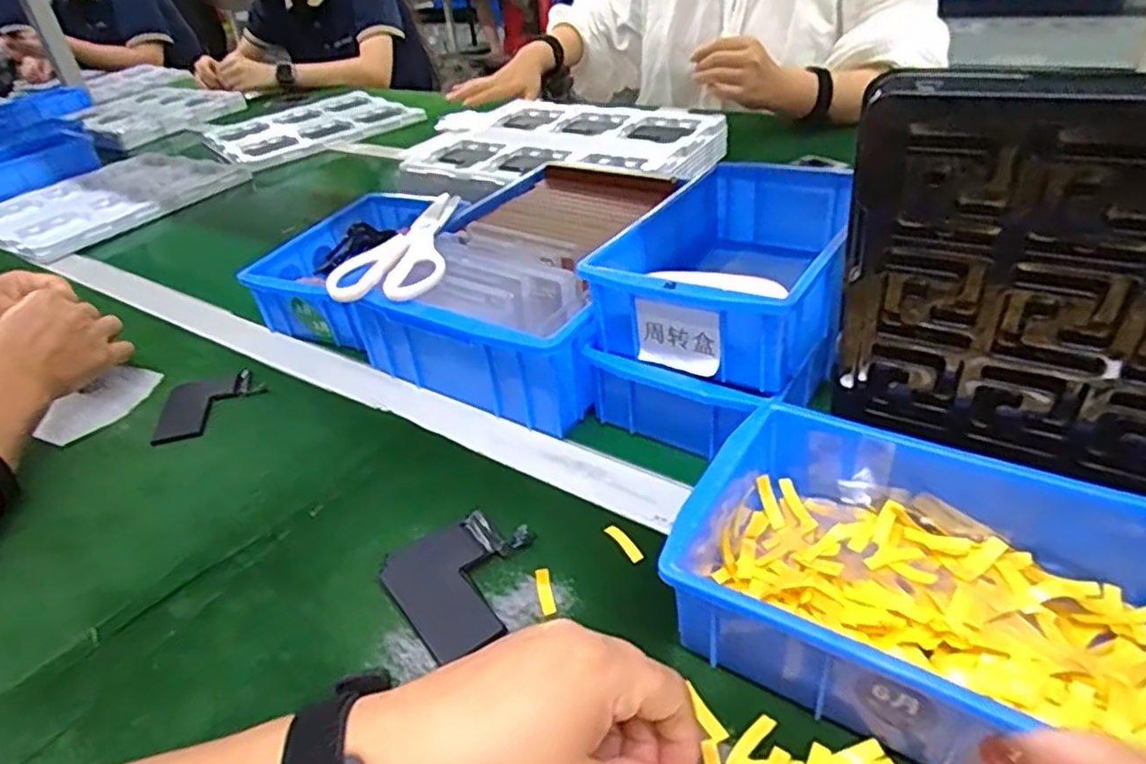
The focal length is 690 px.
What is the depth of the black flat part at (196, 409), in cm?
56.3
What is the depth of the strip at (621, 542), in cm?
39.7
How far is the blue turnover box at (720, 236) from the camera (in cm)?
45.6
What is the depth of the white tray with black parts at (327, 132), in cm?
128.2
